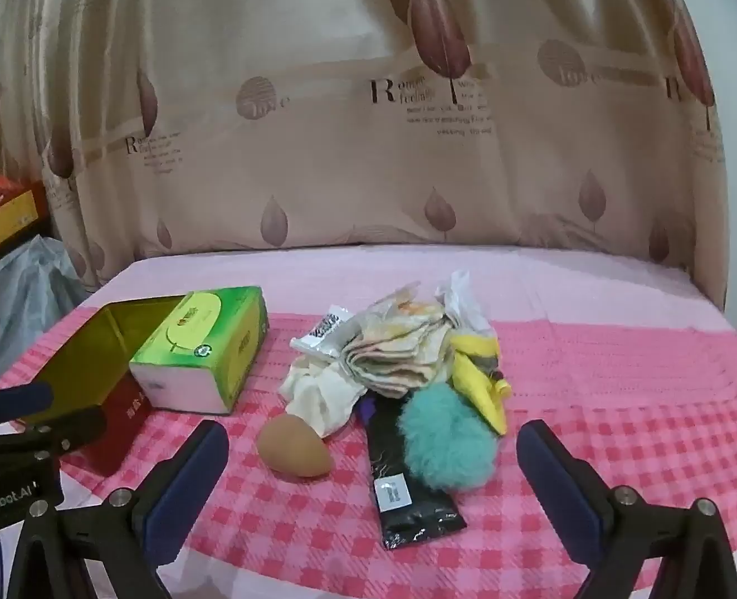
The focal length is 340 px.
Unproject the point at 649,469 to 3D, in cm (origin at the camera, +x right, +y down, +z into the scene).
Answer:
(21.8, 12.6, 17.3)

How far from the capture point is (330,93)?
0.472m

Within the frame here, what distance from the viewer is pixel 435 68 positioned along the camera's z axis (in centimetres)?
36.0

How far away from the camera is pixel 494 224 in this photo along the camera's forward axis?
511mm

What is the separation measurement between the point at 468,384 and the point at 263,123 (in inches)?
20.32

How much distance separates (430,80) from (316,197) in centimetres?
26.8

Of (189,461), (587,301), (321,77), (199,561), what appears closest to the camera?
(189,461)

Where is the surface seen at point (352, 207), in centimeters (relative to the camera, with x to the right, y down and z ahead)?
(-2.6, -15.2, 55.3)

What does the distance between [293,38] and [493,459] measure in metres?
0.617

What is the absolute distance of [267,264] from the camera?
56.5 cm

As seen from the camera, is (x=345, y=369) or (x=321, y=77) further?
(x=321, y=77)

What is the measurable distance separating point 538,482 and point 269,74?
617 mm

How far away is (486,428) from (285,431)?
0.137 metres

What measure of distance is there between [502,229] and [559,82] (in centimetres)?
26.6

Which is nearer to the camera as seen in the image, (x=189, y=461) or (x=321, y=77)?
(x=189, y=461)

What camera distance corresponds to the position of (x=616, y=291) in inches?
15.70

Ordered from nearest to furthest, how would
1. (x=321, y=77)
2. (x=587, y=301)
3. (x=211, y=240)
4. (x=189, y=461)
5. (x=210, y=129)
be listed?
1. (x=189, y=461)
2. (x=587, y=301)
3. (x=321, y=77)
4. (x=210, y=129)
5. (x=211, y=240)

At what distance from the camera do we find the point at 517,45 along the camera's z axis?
0.367m

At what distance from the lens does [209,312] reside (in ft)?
1.017

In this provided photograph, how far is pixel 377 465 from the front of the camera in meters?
0.210

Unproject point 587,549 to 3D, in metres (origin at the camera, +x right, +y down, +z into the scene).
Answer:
(0.052, 0.057, 0.051)

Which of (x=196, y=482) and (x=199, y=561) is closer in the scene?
(x=196, y=482)

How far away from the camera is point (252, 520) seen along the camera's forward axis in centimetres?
18.6
